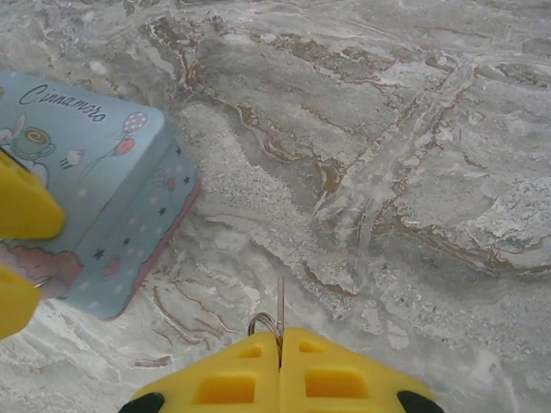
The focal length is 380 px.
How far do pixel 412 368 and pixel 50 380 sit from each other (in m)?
0.223

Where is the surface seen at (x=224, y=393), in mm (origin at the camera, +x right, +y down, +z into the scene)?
(-10, 36, 73)

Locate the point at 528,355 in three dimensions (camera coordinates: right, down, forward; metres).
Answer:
(0.136, 0.080, 0.201)

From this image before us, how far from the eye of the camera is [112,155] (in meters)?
0.226

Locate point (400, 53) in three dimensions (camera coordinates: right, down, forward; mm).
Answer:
(112, -137, 337)

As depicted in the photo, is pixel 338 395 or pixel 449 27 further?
pixel 449 27

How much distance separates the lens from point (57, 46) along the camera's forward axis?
442 millimetres

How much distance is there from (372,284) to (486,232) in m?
0.081

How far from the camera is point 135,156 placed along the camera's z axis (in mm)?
223

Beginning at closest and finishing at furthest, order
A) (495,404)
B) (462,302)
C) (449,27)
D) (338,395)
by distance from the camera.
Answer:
1. (338,395)
2. (495,404)
3. (462,302)
4. (449,27)

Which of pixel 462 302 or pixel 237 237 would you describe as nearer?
pixel 462 302

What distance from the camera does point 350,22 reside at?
1.215 feet

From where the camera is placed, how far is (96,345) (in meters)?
0.246

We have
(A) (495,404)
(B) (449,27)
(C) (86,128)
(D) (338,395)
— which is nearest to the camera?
(D) (338,395)

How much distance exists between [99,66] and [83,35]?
0.242ft

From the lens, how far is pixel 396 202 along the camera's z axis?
0.859 feet

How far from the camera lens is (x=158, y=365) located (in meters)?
0.233

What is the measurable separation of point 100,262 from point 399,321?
0.586ft

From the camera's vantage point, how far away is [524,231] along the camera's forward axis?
0.774 feet

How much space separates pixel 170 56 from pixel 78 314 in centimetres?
26.9

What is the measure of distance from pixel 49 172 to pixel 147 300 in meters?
0.102

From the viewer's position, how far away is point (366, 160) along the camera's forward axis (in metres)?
0.284

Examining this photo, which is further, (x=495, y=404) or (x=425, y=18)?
(x=425, y=18)
